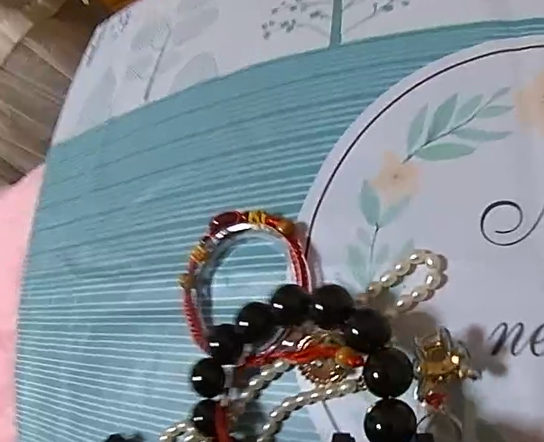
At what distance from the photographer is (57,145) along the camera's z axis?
32.9 centimetres

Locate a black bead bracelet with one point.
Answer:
(387, 375)

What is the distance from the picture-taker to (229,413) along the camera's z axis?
6.35 inches

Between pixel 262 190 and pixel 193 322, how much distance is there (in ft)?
0.208

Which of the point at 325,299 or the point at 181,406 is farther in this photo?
the point at 181,406

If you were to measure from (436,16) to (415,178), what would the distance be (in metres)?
0.086

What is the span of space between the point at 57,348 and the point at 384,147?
219 millimetres

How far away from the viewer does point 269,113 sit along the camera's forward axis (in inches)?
8.40

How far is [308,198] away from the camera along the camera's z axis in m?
0.184

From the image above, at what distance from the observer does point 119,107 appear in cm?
29.2

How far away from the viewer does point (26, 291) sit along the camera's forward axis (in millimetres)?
292

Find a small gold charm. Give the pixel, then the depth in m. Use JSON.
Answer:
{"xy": [443, 363], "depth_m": 0.130}

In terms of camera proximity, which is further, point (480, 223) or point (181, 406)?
point (181, 406)

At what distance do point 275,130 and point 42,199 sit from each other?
0.208 m

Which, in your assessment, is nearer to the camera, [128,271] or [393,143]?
[393,143]

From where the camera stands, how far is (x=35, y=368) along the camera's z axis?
10.35 inches

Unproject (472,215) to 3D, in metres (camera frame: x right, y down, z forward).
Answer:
(0.069, -0.004, 0.147)

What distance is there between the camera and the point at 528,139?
14.5 cm

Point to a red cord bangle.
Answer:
(247, 233)

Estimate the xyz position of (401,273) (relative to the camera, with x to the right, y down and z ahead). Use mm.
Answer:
(45, 18, 153)
